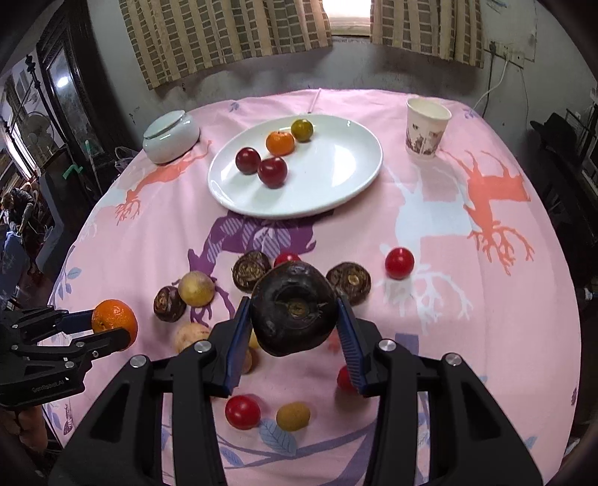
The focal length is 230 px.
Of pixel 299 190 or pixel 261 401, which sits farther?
pixel 299 190

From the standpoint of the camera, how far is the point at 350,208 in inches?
10.87

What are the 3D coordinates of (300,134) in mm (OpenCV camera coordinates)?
(7, -181, 351)

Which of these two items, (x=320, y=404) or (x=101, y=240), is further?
(x=101, y=240)

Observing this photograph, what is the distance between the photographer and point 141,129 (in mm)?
1092

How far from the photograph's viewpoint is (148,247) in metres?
0.295

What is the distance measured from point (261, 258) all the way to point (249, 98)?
52.3 centimetres

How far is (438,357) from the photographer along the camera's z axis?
0.533 ft

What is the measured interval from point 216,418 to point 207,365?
161 mm

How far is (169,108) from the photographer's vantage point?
3.214 feet

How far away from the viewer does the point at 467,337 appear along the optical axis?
16.3 cm

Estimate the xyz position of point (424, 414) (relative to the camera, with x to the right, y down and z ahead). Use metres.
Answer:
(0.111, 0.147, 0.134)

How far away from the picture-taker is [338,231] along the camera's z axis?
25.9cm

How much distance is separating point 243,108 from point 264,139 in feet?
0.686

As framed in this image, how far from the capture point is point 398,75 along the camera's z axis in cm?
71.7

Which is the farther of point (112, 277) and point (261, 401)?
point (112, 277)

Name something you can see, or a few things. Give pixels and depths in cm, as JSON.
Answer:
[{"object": "paper cup", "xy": [426, 129], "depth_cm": 26.1}, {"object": "dark purple round fruit", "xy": [293, 307], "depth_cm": 10.8}, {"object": "white oval plate", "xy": [329, 187], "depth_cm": 29.5}]

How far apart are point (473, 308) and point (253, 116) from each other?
0.537m
